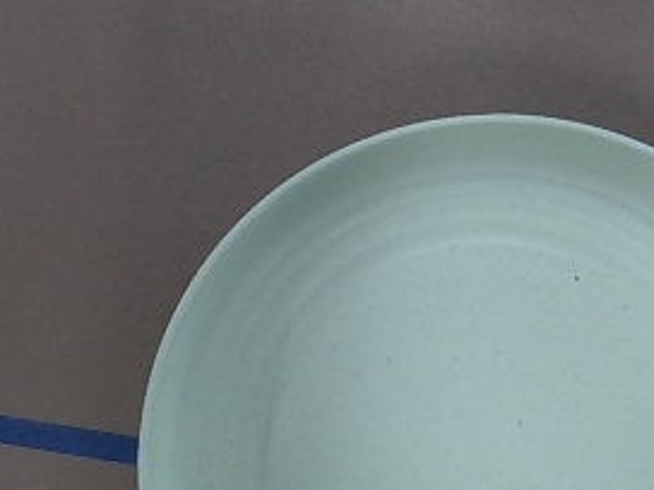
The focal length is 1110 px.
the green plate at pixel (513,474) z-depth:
37.8 centimeters
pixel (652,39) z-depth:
38.9 centimeters
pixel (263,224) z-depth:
36.6 centimeters
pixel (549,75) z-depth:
39.0 centimeters
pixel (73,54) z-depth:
39.6 centimeters
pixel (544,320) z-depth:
38.0 centimeters
